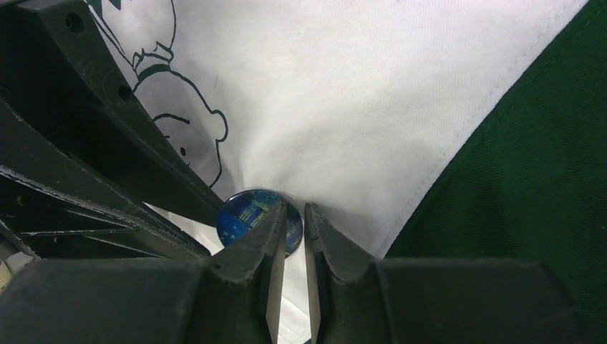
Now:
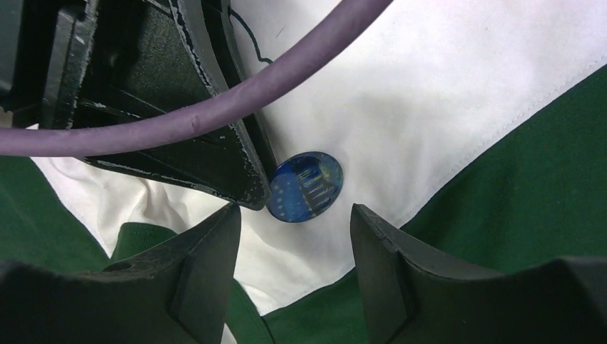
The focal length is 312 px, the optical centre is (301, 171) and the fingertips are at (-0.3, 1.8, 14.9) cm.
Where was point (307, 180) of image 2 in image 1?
[252, 220]
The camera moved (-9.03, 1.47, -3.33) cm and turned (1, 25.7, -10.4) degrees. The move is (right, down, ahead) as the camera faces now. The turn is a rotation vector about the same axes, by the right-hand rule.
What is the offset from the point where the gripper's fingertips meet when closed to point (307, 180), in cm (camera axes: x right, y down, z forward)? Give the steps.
Match in image 1: (252, 220)
Lens distortion: small
Corrected for the turn = (252, 220) rotated by (-1, -25.7, 10.4) degrees = (75, 210)
Parallax in x = 75 − 307 = -232 px
Pixels from centre = 75 − 301 = -226 px
Depth = (focal length × move right − pixels from centre × move ahead) ÷ parallax = (312 × (-9.03) − (-226) × (-3.33)) ÷ (-232) = (-2817.36 − 752.58) ÷ (-232) = -3569.94 ÷ (-232) = 15.4 cm
Right of the camera = (x − centre x) × depth ÷ focal length = (307 − 301) × 15.4 ÷ 312 = 0.3 cm
Down from the camera = (y − centre y) × depth ÷ focal length = (180 − 171) × 15.4 ÷ 312 = 0.4 cm
Offset = (right, down, depth) − fingertips = (0.3, 0.4, 15.4) − (-0.3, 1.8, 14.9) = (0.6, -1.4, 0.5) cm
Between the fingers? maybe
